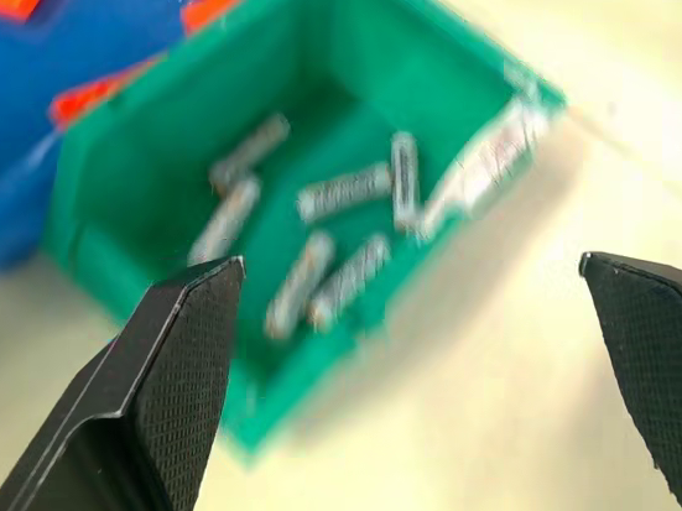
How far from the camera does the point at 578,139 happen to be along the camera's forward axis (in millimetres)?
266

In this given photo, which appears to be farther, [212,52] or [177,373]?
[212,52]

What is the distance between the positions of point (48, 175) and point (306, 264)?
106 mm

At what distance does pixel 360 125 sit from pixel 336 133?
1.4 cm

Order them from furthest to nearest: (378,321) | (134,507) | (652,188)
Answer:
(652,188), (378,321), (134,507)

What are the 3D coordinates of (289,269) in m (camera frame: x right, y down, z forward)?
(-0.024, 0.006, 0.224)

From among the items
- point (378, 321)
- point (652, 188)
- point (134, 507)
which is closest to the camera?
point (134, 507)

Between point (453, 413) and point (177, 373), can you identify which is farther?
point (453, 413)

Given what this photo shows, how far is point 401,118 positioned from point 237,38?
9.5 centimetres

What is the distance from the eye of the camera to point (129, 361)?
0.064 metres

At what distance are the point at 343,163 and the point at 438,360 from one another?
0.346 ft

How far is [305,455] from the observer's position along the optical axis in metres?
0.189

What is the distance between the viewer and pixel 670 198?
0.270 m

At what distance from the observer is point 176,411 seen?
68mm

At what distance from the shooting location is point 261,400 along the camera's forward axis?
176 mm

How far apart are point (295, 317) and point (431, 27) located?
0.138 meters

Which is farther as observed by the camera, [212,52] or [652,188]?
[652,188]

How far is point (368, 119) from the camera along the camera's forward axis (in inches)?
10.05

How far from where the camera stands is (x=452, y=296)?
22.2 cm

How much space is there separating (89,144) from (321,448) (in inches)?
5.53

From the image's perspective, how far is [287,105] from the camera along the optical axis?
251mm

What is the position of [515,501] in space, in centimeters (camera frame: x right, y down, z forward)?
(7.2, 10.2, 20.3)

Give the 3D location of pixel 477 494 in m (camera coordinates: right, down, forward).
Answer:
(0.056, 0.098, 0.203)
